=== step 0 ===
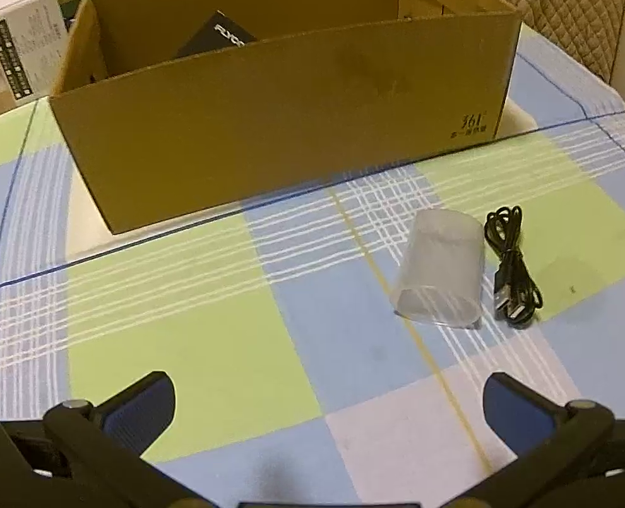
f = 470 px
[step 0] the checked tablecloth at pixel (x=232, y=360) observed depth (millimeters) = 267
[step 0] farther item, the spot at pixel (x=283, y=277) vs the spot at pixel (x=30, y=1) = spot at pixel (x=30, y=1)
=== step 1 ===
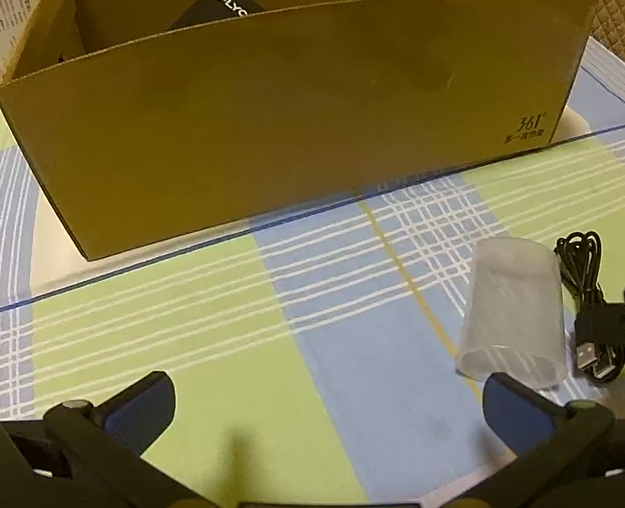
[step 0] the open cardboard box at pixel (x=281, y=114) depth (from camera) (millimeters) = 298
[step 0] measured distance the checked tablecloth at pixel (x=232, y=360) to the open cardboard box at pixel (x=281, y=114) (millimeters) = 157
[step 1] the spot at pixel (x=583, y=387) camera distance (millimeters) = 200
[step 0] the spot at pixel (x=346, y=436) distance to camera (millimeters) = 233
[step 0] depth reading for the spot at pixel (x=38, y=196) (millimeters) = 368
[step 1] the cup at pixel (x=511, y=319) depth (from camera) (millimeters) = 205
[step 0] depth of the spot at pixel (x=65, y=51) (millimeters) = 277
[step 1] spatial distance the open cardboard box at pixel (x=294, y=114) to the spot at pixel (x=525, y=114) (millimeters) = 157
